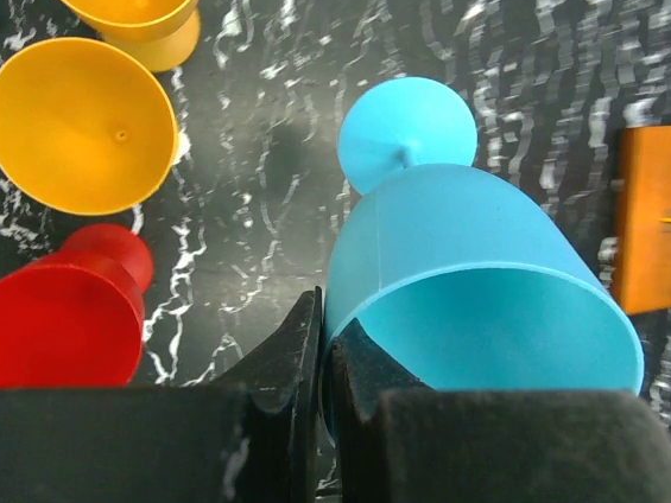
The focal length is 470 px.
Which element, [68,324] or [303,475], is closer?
[303,475]

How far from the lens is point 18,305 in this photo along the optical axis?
0.25 meters

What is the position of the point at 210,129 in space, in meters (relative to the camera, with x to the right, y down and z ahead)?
(-0.104, -0.102, 0.387)

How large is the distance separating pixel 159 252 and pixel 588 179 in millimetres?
447

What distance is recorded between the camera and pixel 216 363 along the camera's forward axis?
43.2 cm

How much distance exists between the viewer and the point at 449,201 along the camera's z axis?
0.12 meters

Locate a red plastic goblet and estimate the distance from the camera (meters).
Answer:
(50, 325), 0.271 meters

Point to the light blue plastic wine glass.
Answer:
(472,265)

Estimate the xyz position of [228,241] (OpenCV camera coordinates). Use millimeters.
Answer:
(-94, -9, 411)

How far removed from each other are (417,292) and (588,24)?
43.9 centimetres

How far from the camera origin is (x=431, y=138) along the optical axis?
24.7 cm

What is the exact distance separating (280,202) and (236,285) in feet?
0.28

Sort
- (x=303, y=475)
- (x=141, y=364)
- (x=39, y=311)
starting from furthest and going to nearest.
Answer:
1. (x=141, y=364)
2. (x=39, y=311)
3. (x=303, y=475)

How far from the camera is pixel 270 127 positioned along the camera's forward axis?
15.77 inches

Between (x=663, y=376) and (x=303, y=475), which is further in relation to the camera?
(x=663, y=376)

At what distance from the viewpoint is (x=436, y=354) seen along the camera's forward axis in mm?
167

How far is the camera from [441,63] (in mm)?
431

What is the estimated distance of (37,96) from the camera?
0.749 ft

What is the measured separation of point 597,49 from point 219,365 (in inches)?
19.52
